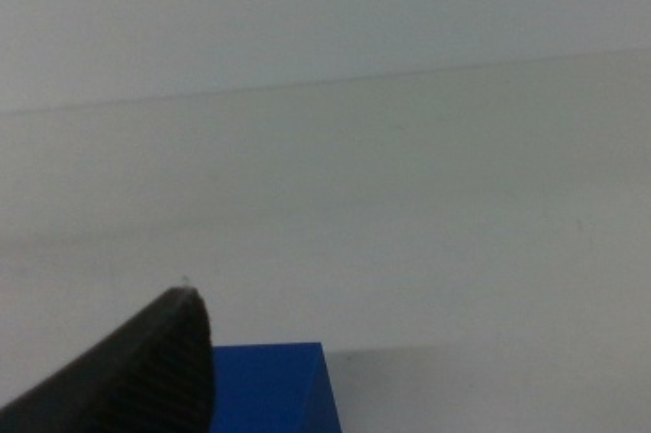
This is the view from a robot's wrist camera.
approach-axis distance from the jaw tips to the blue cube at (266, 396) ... 13 cm
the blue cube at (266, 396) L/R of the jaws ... Left
